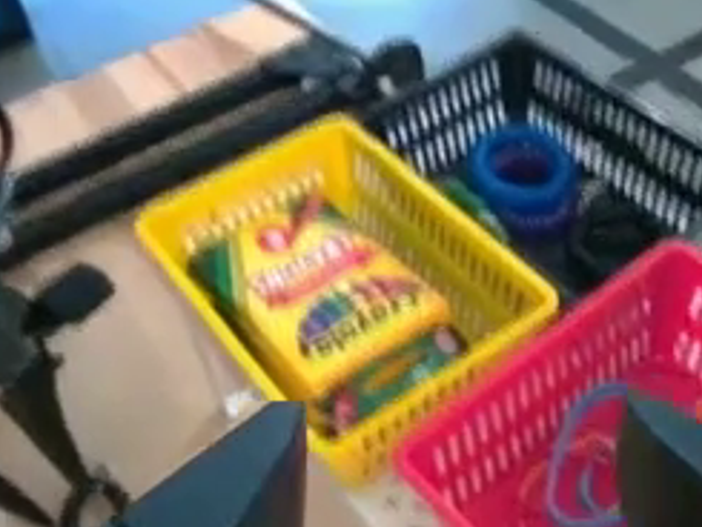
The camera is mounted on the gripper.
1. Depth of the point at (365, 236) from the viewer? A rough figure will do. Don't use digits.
forty-two centimetres
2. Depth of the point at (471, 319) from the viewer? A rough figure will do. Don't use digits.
forty centimetres
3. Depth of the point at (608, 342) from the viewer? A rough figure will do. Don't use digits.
thirty-seven centimetres
